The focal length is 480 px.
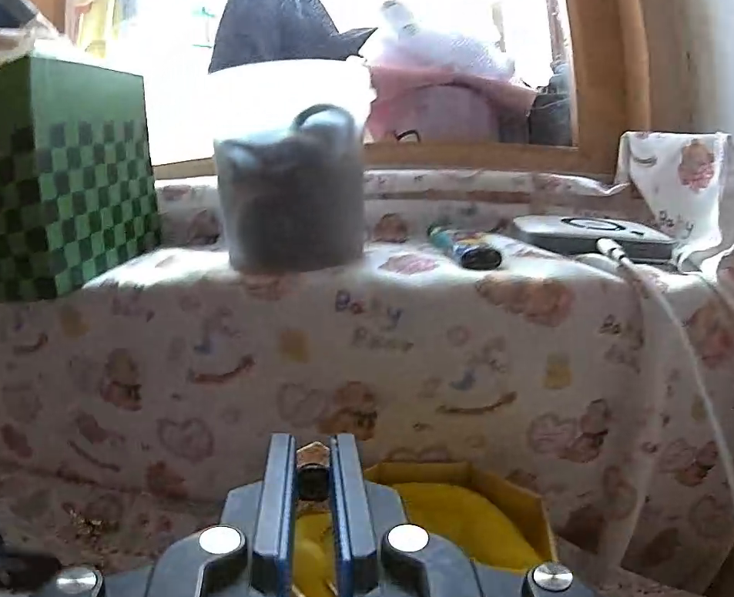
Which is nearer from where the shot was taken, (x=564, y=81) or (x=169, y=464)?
(x=169, y=464)

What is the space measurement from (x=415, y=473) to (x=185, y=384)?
13.1 cm

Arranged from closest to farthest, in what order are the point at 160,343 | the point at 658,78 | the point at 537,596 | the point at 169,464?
1. the point at 537,596
2. the point at 160,343
3. the point at 169,464
4. the point at 658,78

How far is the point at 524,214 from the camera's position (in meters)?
0.30

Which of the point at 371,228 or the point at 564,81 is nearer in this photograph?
the point at 371,228

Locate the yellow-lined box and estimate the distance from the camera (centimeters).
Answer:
(500, 499), 21.4 centimeters

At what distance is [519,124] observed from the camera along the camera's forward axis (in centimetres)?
40.7

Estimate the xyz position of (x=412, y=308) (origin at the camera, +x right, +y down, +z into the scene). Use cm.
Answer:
(2.0, 0.4, 21.0)

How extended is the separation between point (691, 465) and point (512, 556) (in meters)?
0.15

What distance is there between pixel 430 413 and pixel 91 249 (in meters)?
0.20

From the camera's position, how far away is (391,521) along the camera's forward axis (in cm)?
8.5

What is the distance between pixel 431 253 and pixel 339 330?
0.08m

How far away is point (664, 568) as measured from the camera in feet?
0.81

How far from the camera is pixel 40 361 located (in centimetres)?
23.8

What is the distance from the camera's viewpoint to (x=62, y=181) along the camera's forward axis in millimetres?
203

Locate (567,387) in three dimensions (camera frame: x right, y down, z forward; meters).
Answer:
(0.101, 0.042, 0.218)

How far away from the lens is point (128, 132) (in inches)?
10.52

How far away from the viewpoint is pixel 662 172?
260 millimetres
